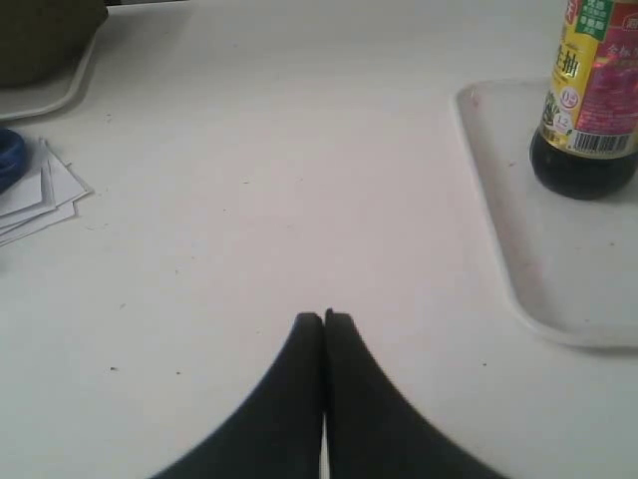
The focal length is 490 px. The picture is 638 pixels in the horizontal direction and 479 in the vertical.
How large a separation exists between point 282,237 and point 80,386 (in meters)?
0.140

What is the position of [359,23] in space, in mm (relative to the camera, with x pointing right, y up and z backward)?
(49, 224, -571)

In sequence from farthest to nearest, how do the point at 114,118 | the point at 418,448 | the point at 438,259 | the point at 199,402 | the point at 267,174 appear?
the point at 114,118 > the point at 267,174 > the point at 438,259 > the point at 199,402 > the point at 418,448

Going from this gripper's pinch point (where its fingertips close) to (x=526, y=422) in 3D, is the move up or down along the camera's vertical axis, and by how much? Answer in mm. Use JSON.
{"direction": "down", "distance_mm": 61}

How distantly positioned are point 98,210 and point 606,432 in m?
0.331

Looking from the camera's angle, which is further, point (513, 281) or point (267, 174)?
point (267, 174)

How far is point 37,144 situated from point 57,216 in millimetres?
108

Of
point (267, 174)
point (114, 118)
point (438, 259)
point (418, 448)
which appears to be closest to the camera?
point (418, 448)

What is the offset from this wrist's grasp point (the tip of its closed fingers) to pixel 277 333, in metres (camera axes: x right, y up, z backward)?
(-0.023, -0.032, -0.148)

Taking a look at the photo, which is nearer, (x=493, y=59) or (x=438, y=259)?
(x=438, y=259)

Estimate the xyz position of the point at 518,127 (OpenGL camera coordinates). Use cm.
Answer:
(15.8, 7.1, -38.8)

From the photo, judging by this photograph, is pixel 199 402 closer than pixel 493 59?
Yes

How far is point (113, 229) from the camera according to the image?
1.110ft

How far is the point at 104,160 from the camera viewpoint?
40.1cm

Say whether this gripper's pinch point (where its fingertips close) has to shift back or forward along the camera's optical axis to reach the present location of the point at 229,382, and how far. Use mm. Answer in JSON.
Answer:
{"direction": "forward", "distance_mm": 129}

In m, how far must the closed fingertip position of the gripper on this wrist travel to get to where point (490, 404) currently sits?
0.147

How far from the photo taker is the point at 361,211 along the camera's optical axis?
1.096 feet

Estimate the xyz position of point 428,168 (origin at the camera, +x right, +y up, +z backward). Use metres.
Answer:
(0.082, 0.036, -0.363)

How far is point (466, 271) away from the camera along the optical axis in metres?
0.289

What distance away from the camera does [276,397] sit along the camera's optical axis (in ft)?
0.261

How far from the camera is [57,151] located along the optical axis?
16.29 inches

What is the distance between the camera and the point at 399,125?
1.341 ft

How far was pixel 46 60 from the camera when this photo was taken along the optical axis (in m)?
0.505

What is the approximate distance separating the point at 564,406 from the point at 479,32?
0.416 m

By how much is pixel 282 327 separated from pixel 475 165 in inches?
7.08

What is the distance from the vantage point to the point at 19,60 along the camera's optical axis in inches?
19.06

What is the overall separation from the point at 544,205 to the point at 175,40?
0.447 m
